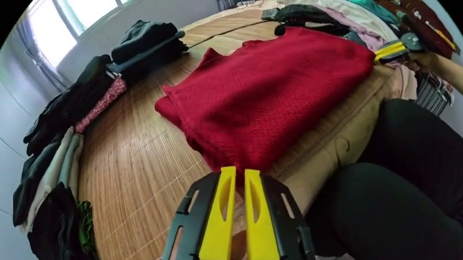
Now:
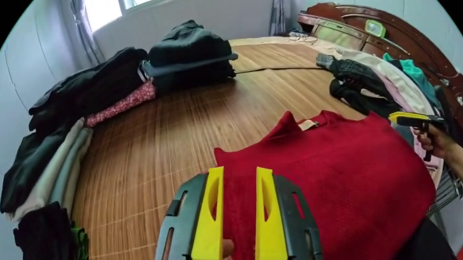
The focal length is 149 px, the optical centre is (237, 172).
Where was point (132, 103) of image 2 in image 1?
[109, 99]
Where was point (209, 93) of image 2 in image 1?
[169, 68]
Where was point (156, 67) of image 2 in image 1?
[120, 63]
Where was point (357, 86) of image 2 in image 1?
[300, 22]
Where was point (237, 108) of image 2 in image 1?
[192, 68]
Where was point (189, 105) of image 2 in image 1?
[155, 82]
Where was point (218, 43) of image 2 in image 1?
[164, 27]
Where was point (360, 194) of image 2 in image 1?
[302, 77]
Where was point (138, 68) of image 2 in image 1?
[106, 70]
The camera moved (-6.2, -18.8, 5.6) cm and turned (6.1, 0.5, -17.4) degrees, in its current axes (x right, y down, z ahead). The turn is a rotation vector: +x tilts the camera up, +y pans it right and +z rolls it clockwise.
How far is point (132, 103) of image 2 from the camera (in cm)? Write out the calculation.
In image 1: (109, 99)
Lens distortion: too large to triangulate
Estimated depth ≈ 53.7 cm
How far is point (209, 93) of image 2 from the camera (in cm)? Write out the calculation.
In image 1: (169, 68)
Lens distortion: too large to triangulate
Estimated depth ≈ 59.0 cm
